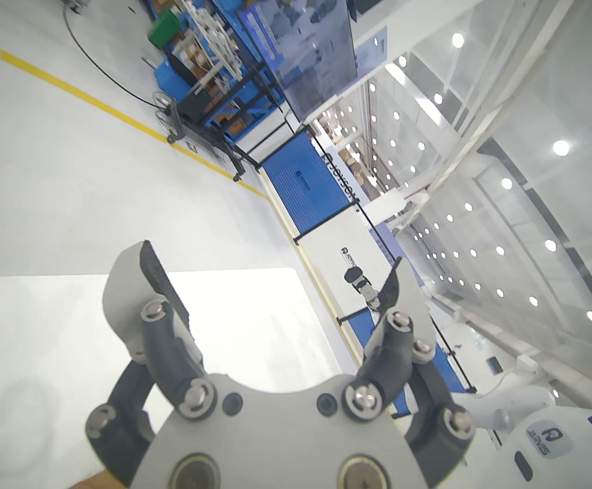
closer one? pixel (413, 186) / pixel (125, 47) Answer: Pixel (125, 47)
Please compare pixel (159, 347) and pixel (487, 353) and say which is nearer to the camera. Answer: Pixel (159, 347)
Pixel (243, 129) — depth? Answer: 3.12 m
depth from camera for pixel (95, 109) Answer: 1.33 m
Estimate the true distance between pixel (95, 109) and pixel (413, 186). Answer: 5.25 m
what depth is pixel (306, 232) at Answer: 3.65 m
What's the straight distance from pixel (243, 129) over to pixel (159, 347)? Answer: 3.54 m
